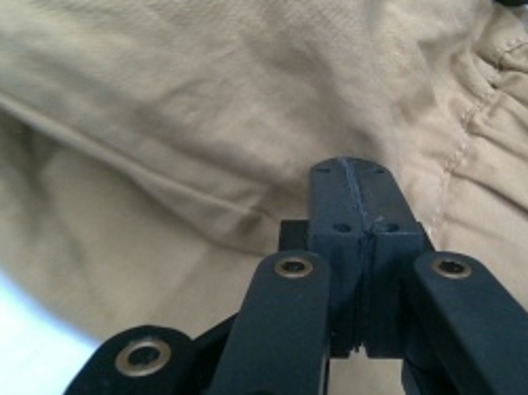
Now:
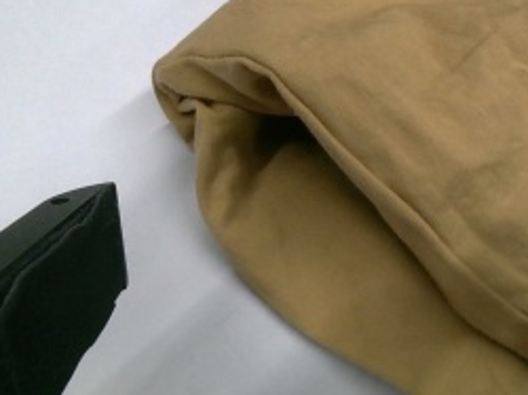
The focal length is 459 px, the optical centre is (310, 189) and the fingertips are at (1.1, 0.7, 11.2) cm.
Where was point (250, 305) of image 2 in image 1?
[56, 334]
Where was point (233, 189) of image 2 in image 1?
[4, 207]
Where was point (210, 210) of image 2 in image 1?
out of view
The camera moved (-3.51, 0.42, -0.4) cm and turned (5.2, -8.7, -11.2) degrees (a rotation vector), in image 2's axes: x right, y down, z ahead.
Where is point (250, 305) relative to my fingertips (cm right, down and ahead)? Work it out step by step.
In image 1: (56, 334)
Lens distortion: small
Corrected for the turn = (56, 334) rotated by (-5.2, 8.7, 11.2) degrees = (109, 325)
Disparity in x = 109 - 250 = -141 px
Pixels from centre = 109 - 310 = -201 px
Depth = (focal length * move right - pixels from centre * move ahead) / disparity = (459 * (-3.51) - (-201) * (-0.4)) / (-141) = (-1611.09 - 80.4) / (-141) = -1691.49 / (-141) = 12.0 cm
Right of the camera = (x - centre x) * depth / focal length = (250 - 310) * 12.0 / 459 = -1.6 cm
Down from the camera = (y - centre y) * depth / focal length = (305 - 189) * 12.0 / 459 = 3.0 cm
Offset = (right, down, depth) - fingertips = (-1.6, 3.0, 12.0) - (1.1, 0.7, 11.2) = (-2.7, 2.3, 0.8) cm
Between the fingers? no
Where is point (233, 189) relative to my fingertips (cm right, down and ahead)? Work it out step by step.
In image 1: (4, 207)
Lens distortion: small
Corrected for the turn = (4, 207) rotated by (-5.2, 8.7, 11.2) degrees = (93, 197)
Disparity in x = 93 - 233 = -140 px
Pixels from centre = 93 - 310 = -217 px
Depth = (focal length * move right - pixels from centre * move ahead) / disparity = (459 * (-3.51) - (-217) * (-0.4)) / (-140) = (-1611.09 - 86.8) / (-140) = -1697.89 / (-140) = 12.1 cm
Right of the camera = (x - centre x) * depth / focal length = (233 - 310) * 12.1 / 459 = -2.0 cm
Down from the camera = (y - centre y) * depth / focal length = (189 - 189) * 12.1 / 459 = 0.0 cm
Offset = (right, down, depth) - fingertips = (-2.0, 0.0, 12.1) - (1.1, 0.7, 11.2) = (-3.1, -0.7, 0.9) cm
Between the fingers? maybe
